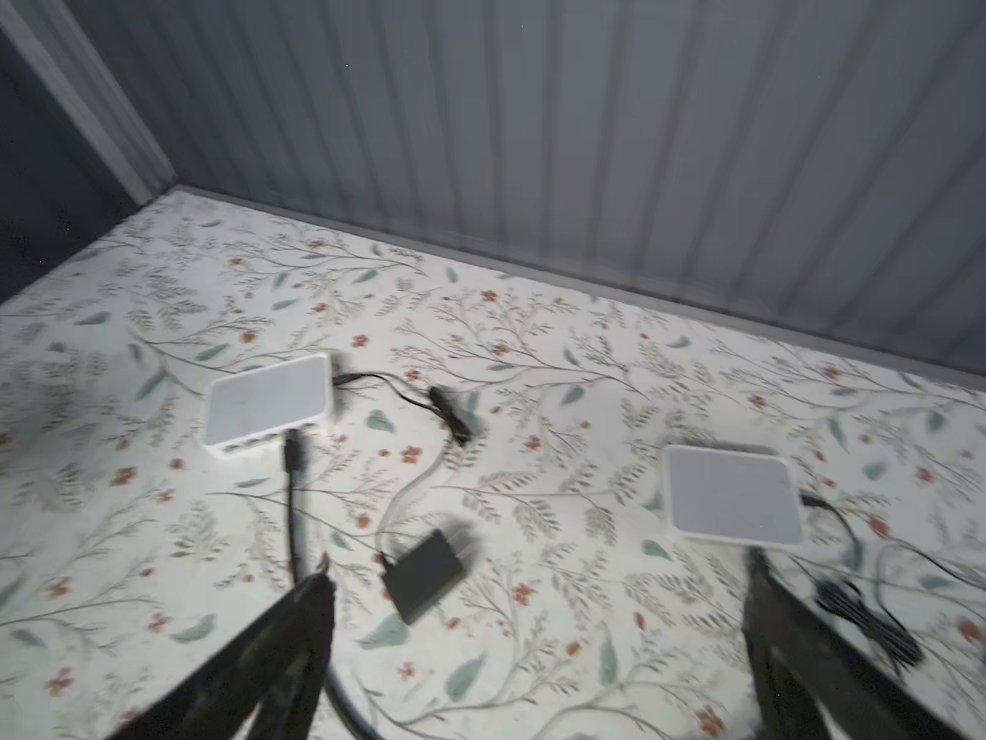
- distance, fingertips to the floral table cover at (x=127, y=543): 39.3 cm.
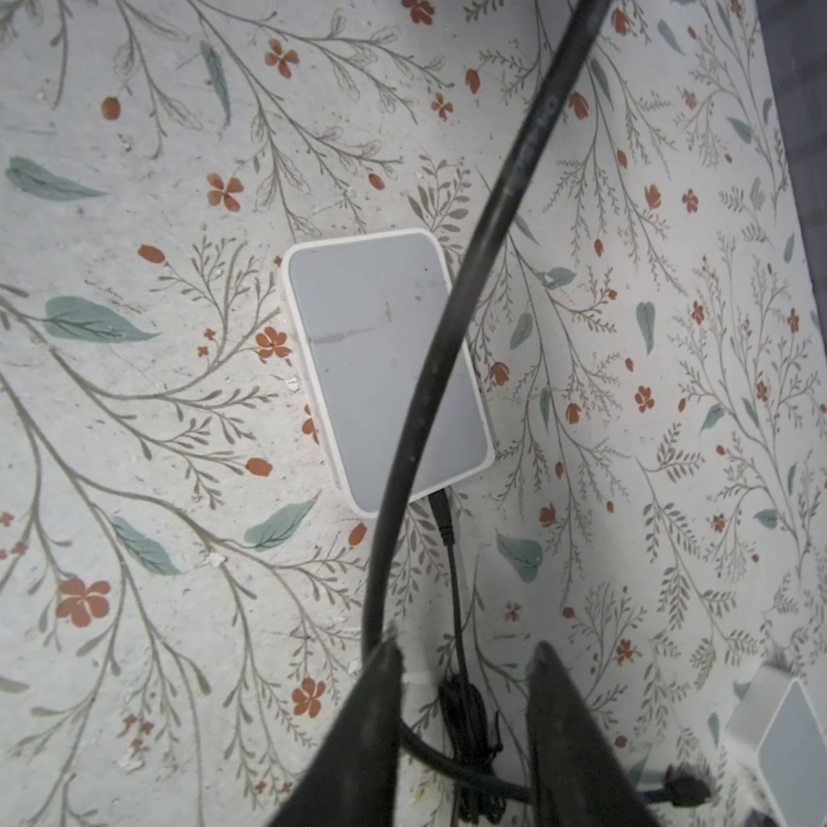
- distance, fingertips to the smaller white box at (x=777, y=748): 34.3 cm.
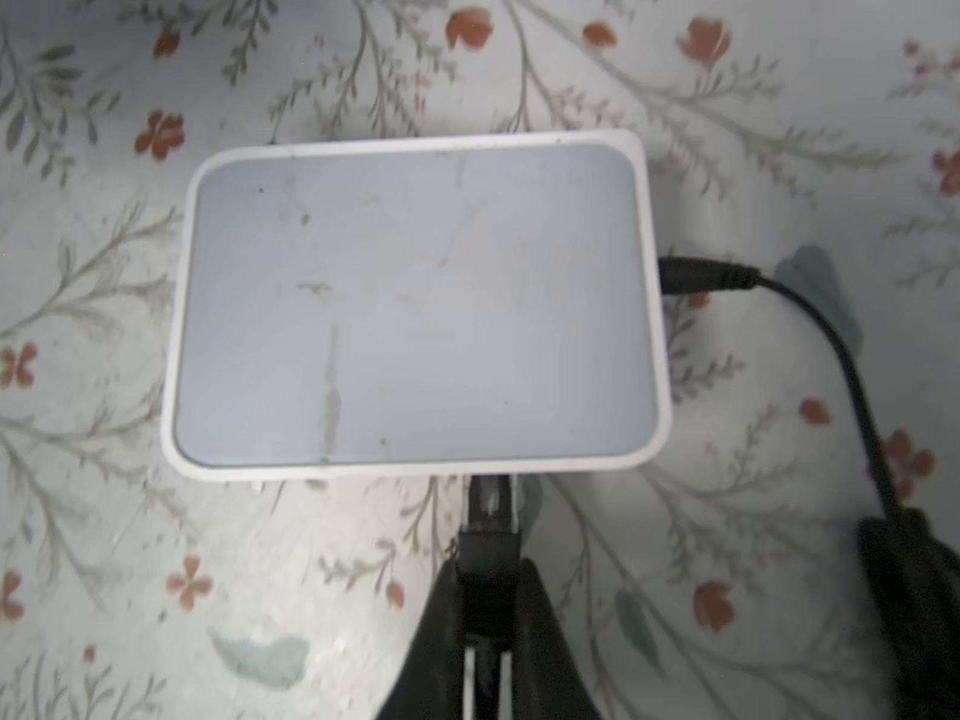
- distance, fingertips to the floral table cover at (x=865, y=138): 15.9 cm.
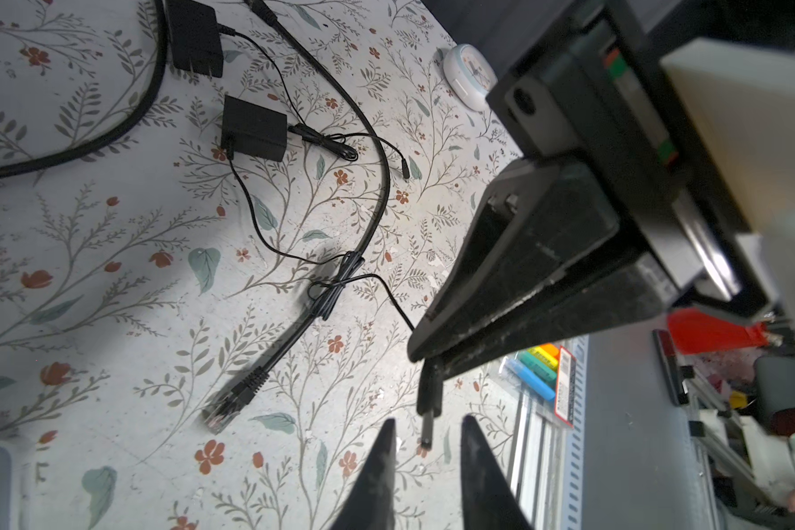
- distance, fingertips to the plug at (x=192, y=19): 35.1 cm.
